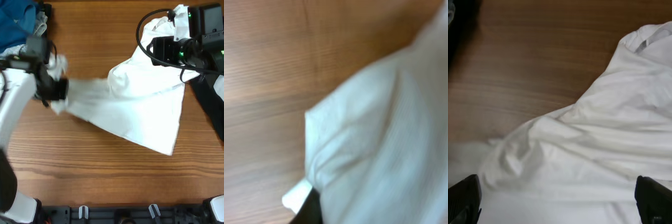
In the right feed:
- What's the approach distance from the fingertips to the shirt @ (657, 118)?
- 19.0 centimeters
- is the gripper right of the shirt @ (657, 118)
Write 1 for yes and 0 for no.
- 0
